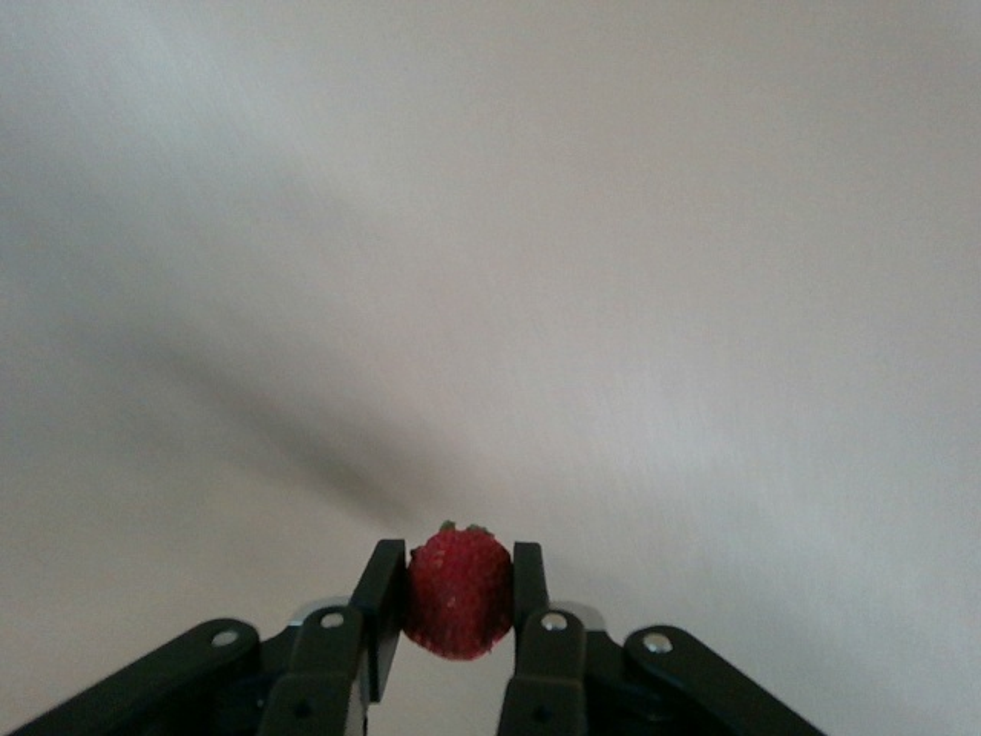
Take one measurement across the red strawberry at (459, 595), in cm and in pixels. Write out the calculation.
Actual size ≈ 2.9 cm
Edge pixels: (456, 659), (463, 532)
Size in pixels = √((463 − 456)² + (659 − 532)²) = 127 px
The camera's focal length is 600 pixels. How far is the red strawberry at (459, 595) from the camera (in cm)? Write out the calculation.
Distance = focal length × actual size ÷ size in pixels = 600 × 2.9 ÷ 127 = 13.7 cm
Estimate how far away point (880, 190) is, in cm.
22.1
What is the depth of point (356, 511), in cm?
21.1
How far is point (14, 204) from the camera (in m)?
0.194
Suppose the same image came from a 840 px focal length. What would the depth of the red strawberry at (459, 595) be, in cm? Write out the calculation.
Distance = focal length × actual size ÷ size in pixels = 840 × 2.9 ÷ 127 = 19.2 cm
